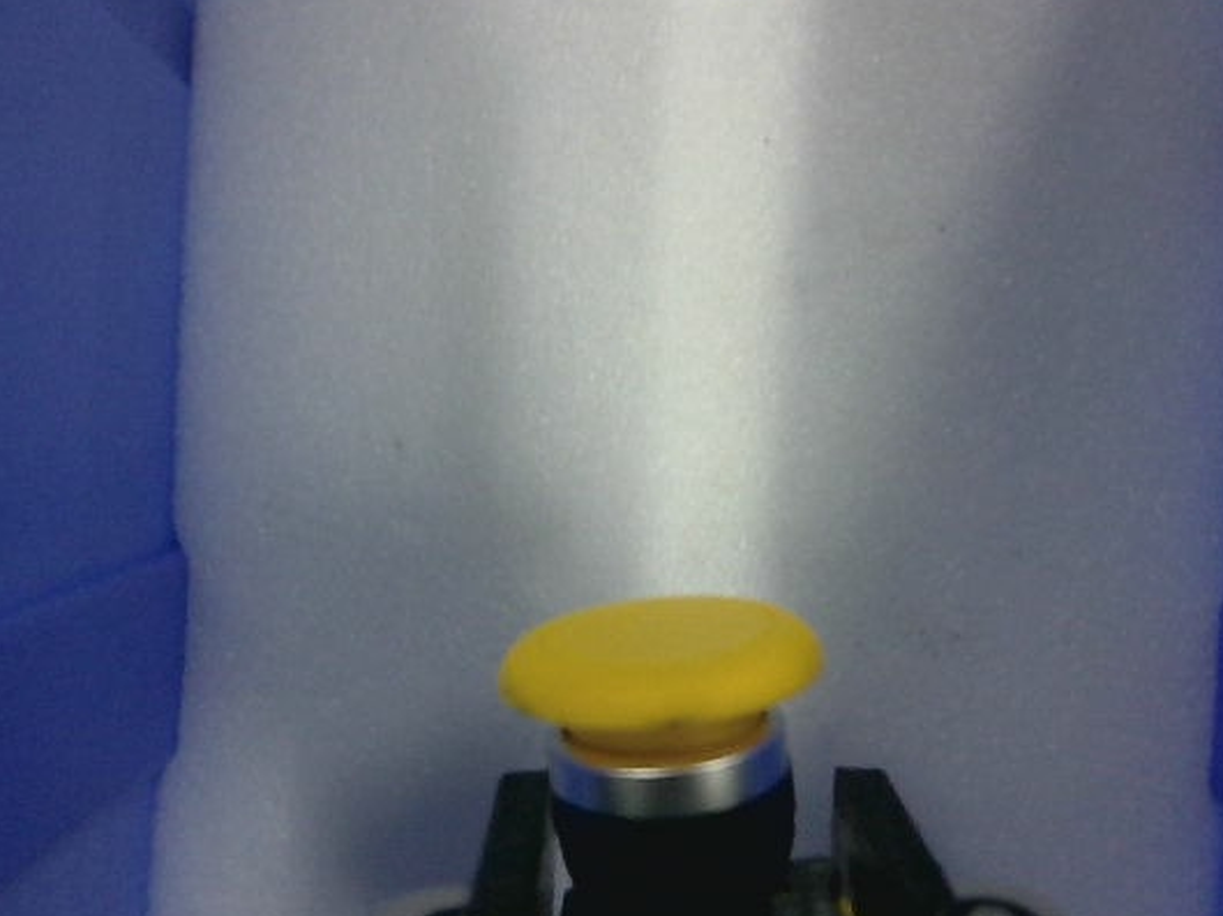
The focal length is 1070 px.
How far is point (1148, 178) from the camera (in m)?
0.180
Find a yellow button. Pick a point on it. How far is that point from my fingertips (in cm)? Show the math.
Where the fingertips would meet: at (692, 836), depth ≈ 16.0 cm
Yellow button: at (684, 674), depth ≈ 14.2 cm
Ahead = object depth - fingertip depth = 14.2 - 16.0 = -1.8 cm
Right of the fingertips ≈ -0.2 cm
Down from the fingertips ≈ -2.8 cm
Total distance = sqrt(ahead^2 + right^2 + down^2) = sqrt((-1.8)^2 + (-0.2)^2 + (-2.8)^2) = 3.3 cm
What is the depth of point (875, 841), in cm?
13.4
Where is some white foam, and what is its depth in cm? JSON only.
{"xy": [781, 252], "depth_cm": 17.8}
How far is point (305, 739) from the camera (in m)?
0.174
